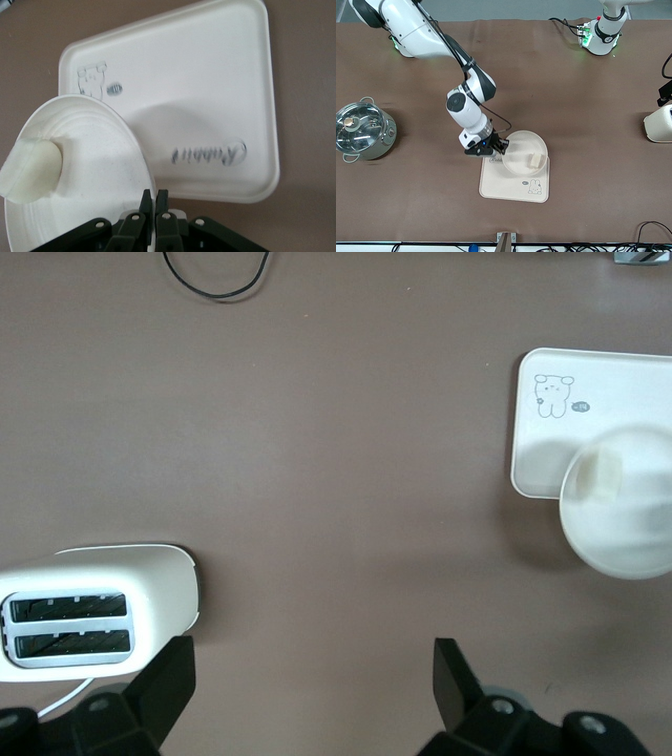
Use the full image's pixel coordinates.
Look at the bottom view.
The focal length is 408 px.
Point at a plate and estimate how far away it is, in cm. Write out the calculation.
Pixel: (630, 525)
Endpoints: (615, 430), (615, 577)
Apparent size = 577 - 430 = 147 px
True size ≈ 22.6 cm
Depth = focal length * true size / apparent size = 408 * 22.6 / 147 = 62.7 cm
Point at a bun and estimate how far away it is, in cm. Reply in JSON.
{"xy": [601, 471], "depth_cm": 61.4}
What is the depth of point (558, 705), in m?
0.642
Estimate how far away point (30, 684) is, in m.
0.613
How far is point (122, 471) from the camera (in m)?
0.598
